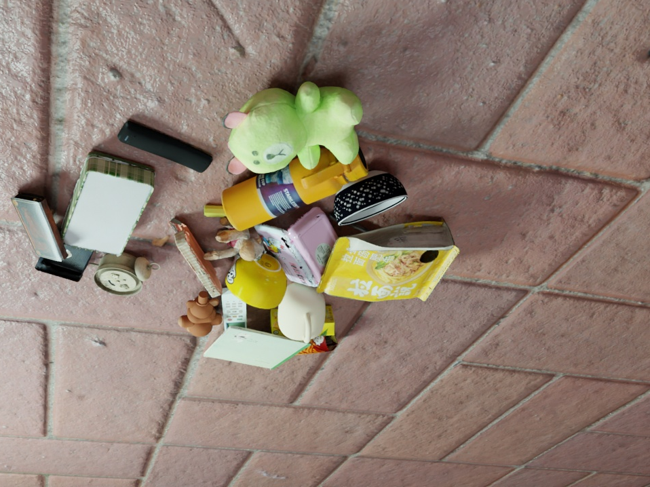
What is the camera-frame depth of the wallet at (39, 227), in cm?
106.0
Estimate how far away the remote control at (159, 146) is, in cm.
97.0
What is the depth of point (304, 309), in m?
1.21
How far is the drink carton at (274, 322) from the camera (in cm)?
134.4
